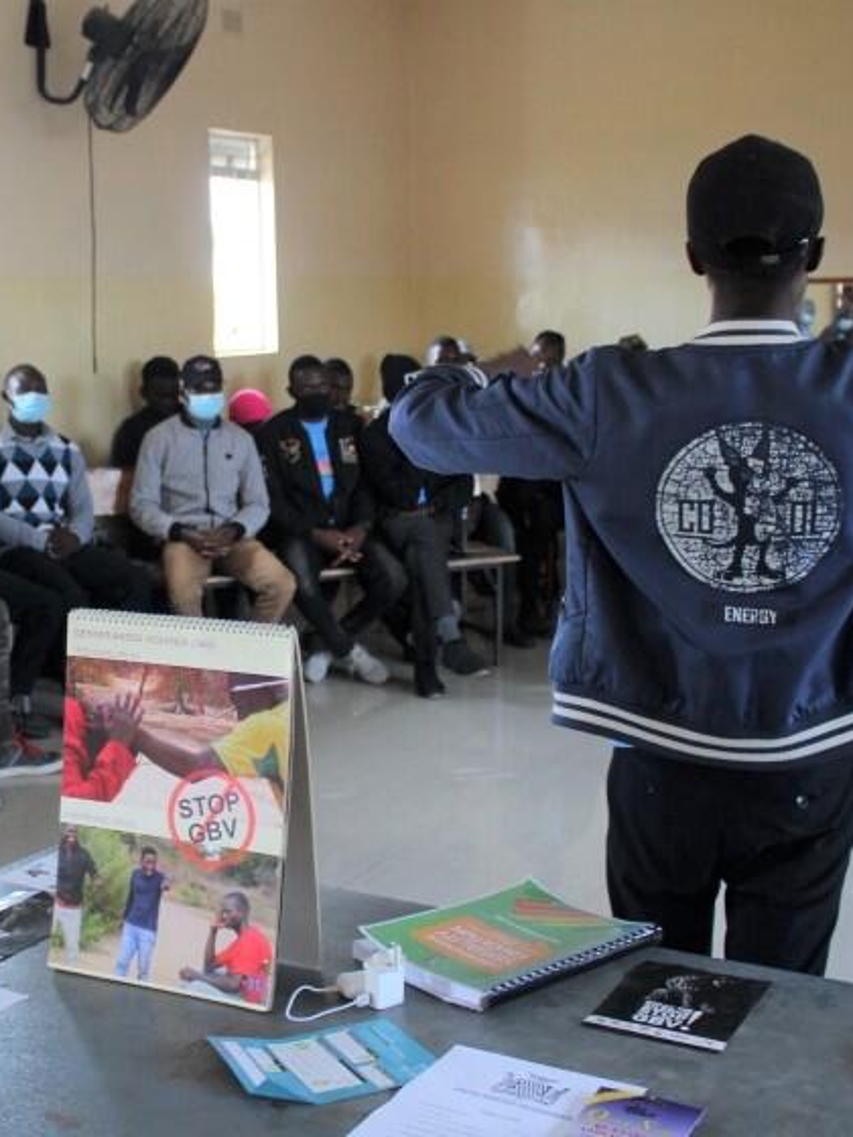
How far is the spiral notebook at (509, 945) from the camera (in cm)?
193.8
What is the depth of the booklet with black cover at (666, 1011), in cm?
177.8
